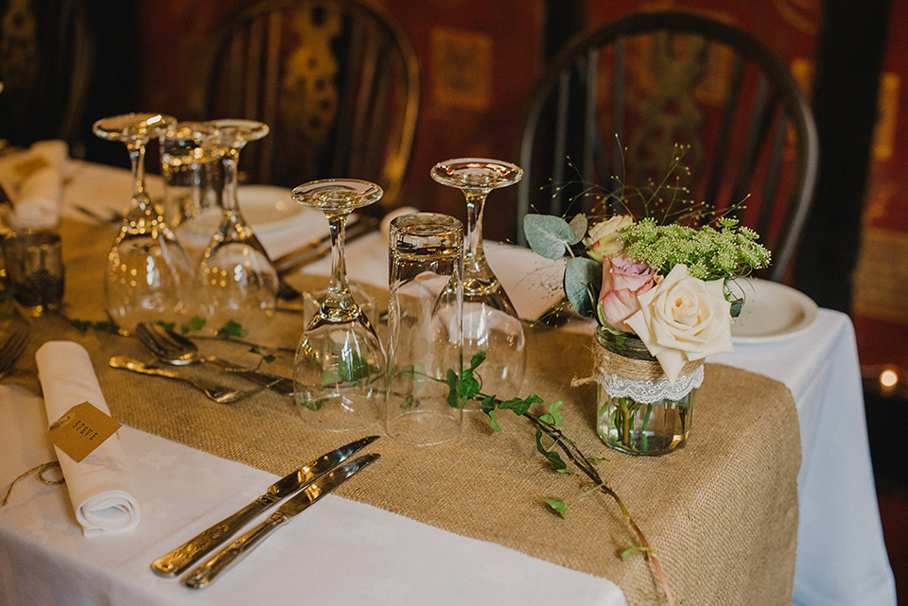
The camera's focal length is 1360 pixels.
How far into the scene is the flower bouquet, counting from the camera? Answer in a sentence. The camera is separated from the flower bouquet by 85.7 cm.
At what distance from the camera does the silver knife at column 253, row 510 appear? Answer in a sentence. The estimated depth of the silver knife at column 253, row 510 from the camera is 86.1 cm.
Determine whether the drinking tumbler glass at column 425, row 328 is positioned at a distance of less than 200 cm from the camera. yes
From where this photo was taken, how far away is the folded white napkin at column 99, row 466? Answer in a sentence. In this image, the depth of the folded white napkin at column 99, row 466 is roughly 87.2 cm.
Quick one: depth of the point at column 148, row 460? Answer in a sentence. The point at column 148, row 460 lies at roughly 92.9 cm from the camera.
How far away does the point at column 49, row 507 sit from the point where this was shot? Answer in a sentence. The distance from the camera to the point at column 49, row 507 is 87.7 cm.
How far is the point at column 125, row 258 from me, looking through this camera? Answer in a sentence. The point at column 125, row 258 has a depth from the camera of 109.4 cm.
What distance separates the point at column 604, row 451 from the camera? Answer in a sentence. Seen from the camera, the point at column 604, row 451 lies at a depth of 92.5 cm.
